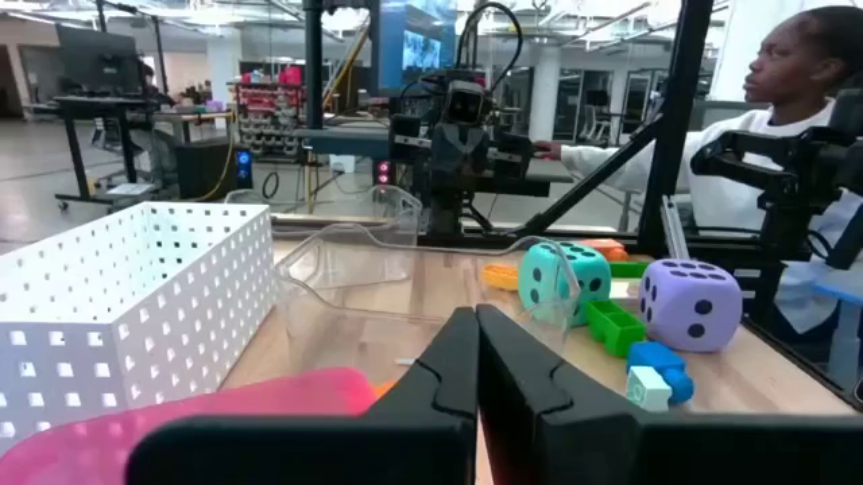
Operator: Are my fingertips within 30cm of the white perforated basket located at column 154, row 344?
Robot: Yes
